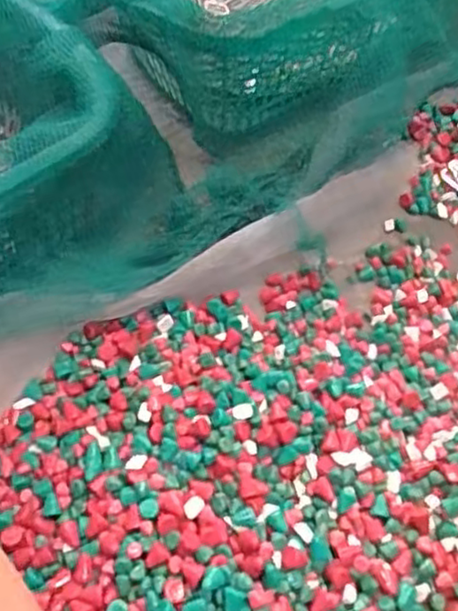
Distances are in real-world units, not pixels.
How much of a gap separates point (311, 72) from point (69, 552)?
1.752 feet

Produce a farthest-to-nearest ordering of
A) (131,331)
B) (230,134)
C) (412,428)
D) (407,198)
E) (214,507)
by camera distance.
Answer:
(230,134)
(407,198)
(131,331)
(412,428)
(214,507)

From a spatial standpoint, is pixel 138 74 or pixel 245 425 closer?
pixel 245 425

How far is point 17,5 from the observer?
2.120 feet

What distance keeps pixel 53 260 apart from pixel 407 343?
0.322m

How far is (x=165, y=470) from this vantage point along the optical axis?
1.648 feet

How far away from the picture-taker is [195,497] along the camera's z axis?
488 mm

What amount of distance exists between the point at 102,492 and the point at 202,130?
41.8 cm

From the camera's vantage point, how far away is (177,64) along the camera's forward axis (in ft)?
2.184

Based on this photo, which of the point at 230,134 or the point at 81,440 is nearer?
the point at 81,440

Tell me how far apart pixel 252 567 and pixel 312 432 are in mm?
112

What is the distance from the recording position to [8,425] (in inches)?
22.01

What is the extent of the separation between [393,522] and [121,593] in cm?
19.5

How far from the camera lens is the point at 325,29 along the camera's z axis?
0.677 m

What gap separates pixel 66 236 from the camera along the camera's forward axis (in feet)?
2.114

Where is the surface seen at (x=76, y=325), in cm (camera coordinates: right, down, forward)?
(-13.2, 1.7, 59.2)

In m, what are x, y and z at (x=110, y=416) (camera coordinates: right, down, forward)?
(-0.093, 0.087, 0.541)

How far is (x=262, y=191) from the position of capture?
2.137ft

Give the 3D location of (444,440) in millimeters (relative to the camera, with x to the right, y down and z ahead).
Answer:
(166, 104, 542)

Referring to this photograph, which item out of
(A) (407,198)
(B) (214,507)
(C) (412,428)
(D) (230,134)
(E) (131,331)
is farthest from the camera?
(D) (230,134)

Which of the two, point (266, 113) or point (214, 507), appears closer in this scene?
point (214, 507)

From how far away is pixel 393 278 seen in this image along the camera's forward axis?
0.641 meters

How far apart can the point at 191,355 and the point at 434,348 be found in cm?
21.0
